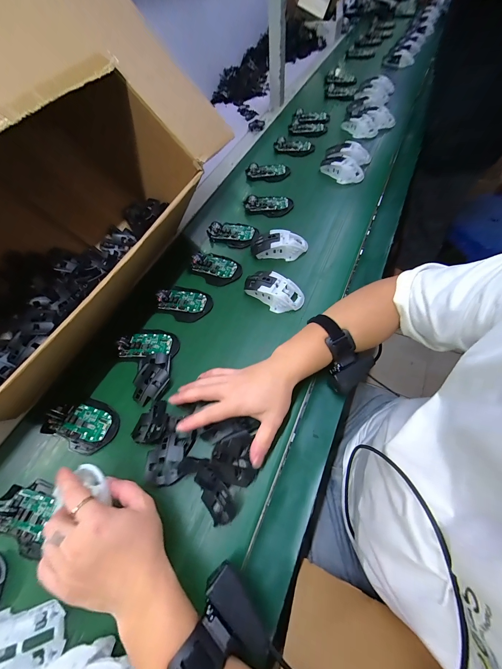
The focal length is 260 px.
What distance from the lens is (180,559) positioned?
32.6 centimetres

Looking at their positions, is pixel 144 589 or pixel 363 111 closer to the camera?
pixel 144 589

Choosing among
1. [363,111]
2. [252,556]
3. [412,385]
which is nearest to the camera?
[252,556]

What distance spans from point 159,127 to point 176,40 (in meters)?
0.880

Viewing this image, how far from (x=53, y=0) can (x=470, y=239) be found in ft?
4.180

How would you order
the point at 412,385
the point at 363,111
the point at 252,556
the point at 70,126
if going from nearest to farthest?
the point at 252,556 < the point at 70,126 < the point at 363,111 < the point at 412,385

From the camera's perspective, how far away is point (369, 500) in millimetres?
355

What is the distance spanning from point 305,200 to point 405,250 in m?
0.583

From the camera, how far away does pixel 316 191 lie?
0.638 metres

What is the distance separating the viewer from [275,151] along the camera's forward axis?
0.735 m

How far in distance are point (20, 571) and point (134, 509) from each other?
0.199 m

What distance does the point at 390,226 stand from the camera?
566mm

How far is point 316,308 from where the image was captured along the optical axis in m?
0.539

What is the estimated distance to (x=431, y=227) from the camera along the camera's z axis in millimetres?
934

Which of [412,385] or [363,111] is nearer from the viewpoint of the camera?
[363,111]

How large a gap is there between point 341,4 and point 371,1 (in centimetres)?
18.4

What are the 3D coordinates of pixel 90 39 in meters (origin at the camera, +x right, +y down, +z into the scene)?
(-0.262, -0.483, 0.431)

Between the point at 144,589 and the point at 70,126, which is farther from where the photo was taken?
the point at 70,126

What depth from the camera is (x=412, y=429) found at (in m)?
0.334

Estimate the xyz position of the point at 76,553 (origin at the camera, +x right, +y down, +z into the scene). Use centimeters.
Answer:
(-16.0, 20.1, 24.3)

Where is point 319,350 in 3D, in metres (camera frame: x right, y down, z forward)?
(0.093, 0.021, 0.360)

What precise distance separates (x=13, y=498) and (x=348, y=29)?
192.7 cm

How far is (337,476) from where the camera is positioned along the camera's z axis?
44.4 cm
